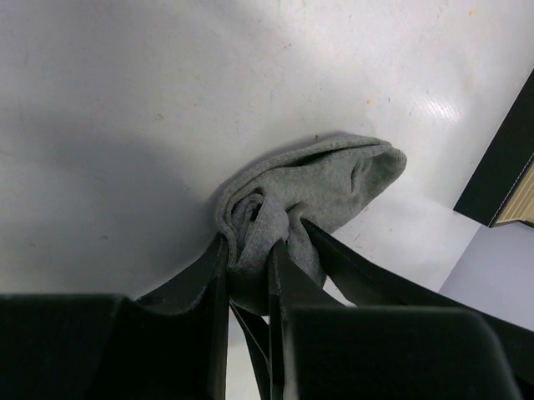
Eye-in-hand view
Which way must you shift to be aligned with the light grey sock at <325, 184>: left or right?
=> Right for the light grey sock at <325, 184>.
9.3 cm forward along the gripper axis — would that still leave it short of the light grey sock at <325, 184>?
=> no
